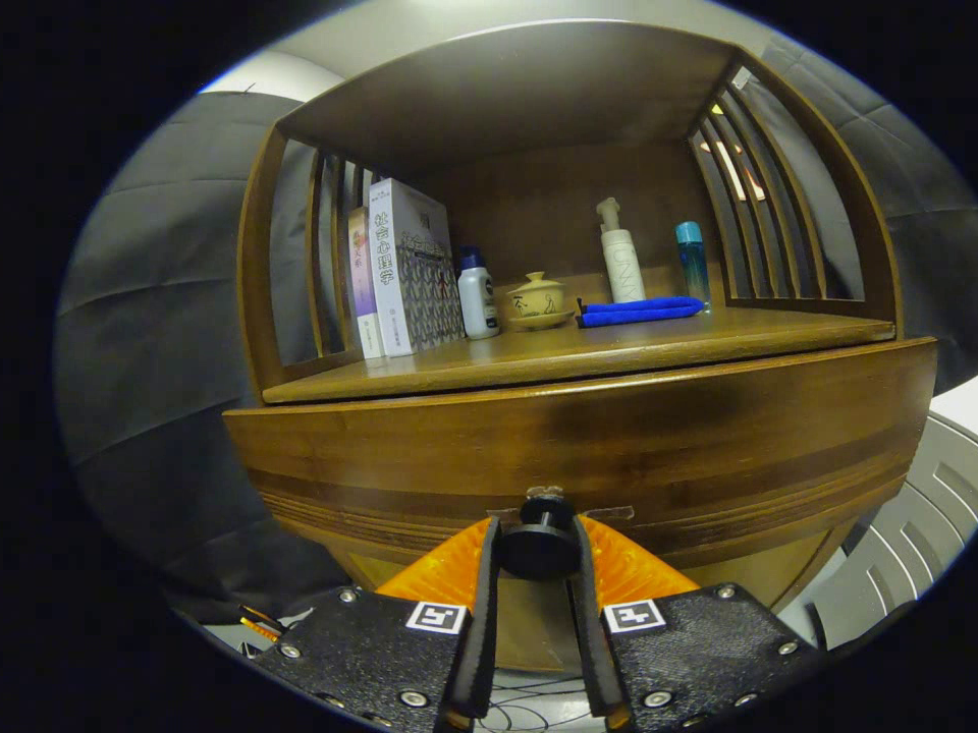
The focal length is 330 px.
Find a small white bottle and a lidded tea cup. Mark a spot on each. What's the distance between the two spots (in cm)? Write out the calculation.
Small white bottle: at (478, 295), depth ~ 40.7 cm
Lidded tea cup: at (536, 298), depth ~ 40.2 cm
Gap across the image ~ 7.4 cm
Depth gap = 40.7 - 40.2 = 0.5 cm
Distance = sqrt(gap across the image**2 + depth gap**2) = sqrt(7.4**2 + 0.5**2) = 7.4 cm
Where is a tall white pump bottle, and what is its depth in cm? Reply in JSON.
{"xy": [621, 255], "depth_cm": 40.8}
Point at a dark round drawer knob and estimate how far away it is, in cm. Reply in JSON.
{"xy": [537, 545], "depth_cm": 12.3}
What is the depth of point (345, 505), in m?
0.192
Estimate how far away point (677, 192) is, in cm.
43.9
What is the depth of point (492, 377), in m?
0.187
